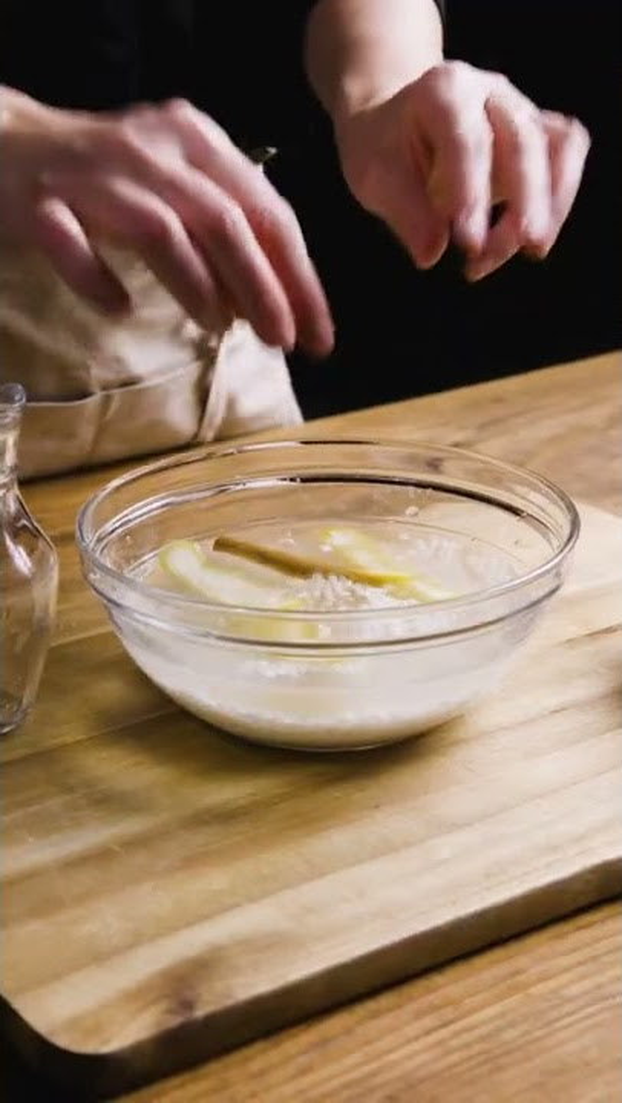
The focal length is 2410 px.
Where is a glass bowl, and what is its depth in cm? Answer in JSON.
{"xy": [330, 647], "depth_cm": 97.6}
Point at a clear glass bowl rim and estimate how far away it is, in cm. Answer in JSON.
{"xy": [310, 616], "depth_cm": 96.9}
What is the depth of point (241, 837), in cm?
95.5
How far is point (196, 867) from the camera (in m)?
0.935
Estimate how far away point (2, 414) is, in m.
0.999
